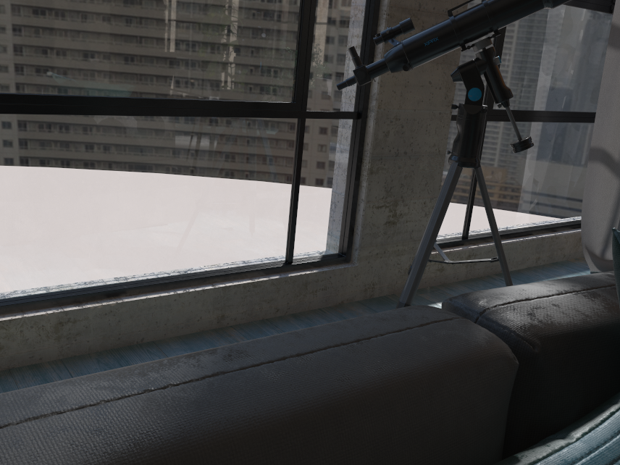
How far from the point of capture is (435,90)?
2.79m

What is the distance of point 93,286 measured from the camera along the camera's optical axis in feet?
7.17

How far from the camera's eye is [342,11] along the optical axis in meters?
2.47

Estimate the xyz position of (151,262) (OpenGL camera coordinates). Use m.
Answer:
(-0.57, -0.11, -2.29)

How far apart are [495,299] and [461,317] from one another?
13 cm

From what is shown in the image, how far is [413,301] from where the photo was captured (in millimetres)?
2921

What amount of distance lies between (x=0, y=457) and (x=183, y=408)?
175 millimetres

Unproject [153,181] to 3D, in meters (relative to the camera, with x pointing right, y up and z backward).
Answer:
(-0.54, 0.18, -2.21)

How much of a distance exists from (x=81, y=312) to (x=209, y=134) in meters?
0.75

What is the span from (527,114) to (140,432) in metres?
3.09

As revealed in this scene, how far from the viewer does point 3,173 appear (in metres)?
1.92

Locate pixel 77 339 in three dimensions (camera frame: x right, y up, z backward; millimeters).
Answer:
(-773, -355, -2129)

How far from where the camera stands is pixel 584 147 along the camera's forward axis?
3719 mm

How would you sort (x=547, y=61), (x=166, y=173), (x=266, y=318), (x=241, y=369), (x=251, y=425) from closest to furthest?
(x=251, y=425) → (x=241, y=369) → (x=166, y=173) → (x=266, y=318) → (x=547, y=61)

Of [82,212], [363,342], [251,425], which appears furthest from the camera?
[82,212]

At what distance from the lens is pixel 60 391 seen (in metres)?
0.67

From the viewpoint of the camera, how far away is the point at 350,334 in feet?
2.86

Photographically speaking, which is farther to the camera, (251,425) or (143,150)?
(143,150)

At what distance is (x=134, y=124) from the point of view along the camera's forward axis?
211 cm

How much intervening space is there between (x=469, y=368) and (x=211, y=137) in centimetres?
163

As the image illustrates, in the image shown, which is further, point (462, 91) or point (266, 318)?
point (462, 91)

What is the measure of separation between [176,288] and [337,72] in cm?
105
